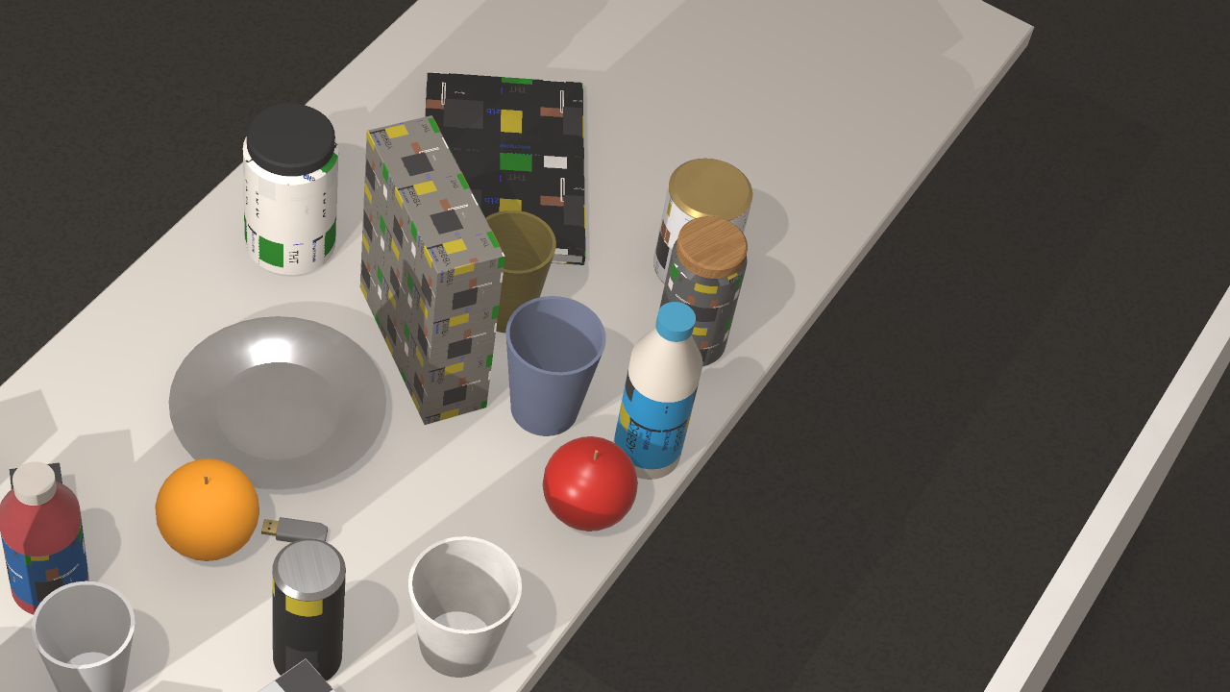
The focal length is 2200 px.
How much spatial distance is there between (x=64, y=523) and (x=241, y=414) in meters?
0.239

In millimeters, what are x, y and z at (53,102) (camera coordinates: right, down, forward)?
(-734, -318, 2878)

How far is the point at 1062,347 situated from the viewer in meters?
2.825

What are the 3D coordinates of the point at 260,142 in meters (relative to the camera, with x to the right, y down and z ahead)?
(-0.295, -0.169, 1.835)

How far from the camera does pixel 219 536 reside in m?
1.701

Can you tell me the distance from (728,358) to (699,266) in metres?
0.144

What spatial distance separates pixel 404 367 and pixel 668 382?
0.252 meters

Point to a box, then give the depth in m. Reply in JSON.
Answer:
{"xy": [430, 268], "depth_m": 1.713}

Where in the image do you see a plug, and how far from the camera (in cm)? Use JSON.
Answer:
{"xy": [294, 530], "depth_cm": 176.4}

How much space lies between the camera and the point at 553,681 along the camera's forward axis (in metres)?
2.438

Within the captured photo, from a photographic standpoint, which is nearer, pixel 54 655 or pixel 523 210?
pixel 54 655

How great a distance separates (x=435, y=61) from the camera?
83.40 inches

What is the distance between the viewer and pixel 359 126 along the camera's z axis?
205.5 centimetres

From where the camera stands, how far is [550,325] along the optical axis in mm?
1844

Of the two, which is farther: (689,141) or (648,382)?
(689,141)

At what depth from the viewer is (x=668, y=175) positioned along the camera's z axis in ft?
6.769

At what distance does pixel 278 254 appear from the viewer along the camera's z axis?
1907 millimetres

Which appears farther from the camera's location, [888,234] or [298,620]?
[888,234]

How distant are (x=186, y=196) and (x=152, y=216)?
0.054m
